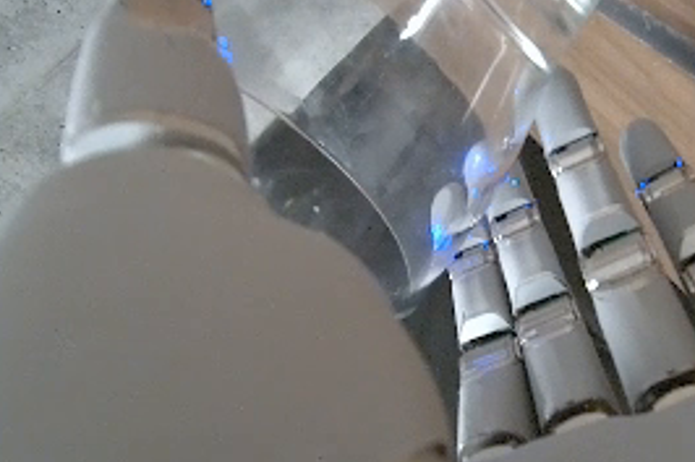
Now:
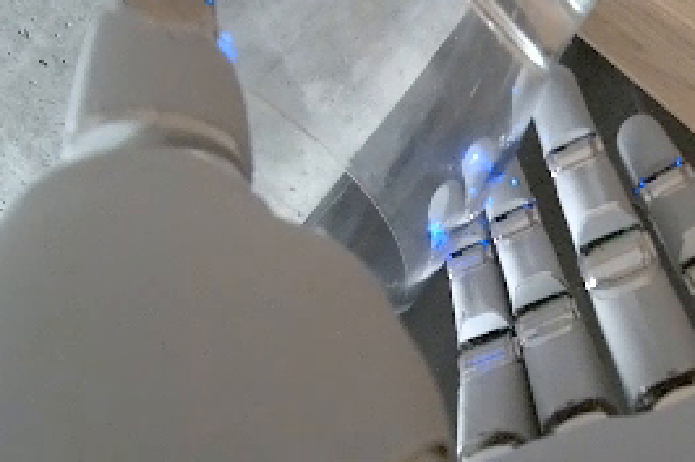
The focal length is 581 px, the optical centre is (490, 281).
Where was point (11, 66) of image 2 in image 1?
out of view
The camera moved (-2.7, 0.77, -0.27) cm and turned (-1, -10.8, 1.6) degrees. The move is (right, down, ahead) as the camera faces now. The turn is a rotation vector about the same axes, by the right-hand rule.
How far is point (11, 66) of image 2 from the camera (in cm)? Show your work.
In image 1: out of view, so can't triangulate
Depth ≈ 78.6 cm
